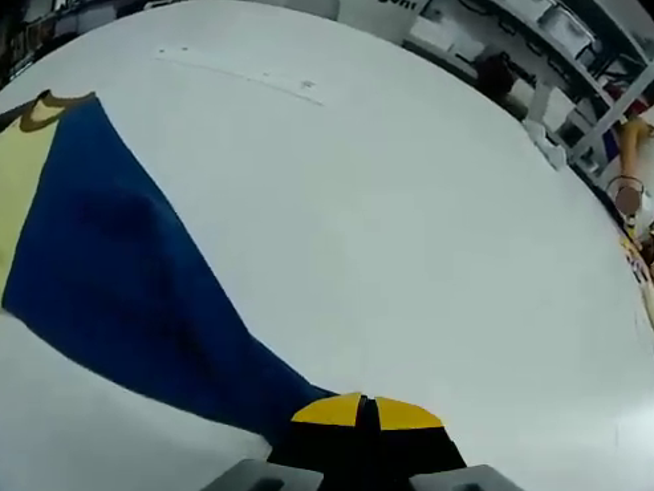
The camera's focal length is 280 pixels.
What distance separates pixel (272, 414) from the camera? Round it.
The depth is 10 centimeters.
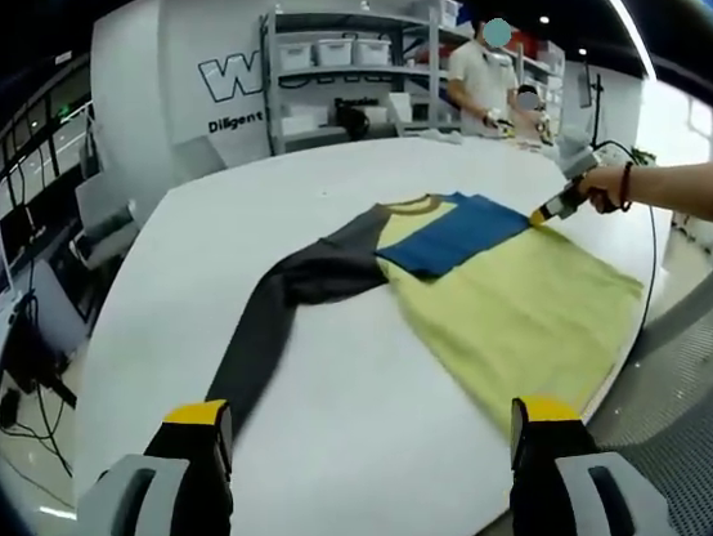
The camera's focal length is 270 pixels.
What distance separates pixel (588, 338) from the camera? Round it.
The depth is 21 centimeters.
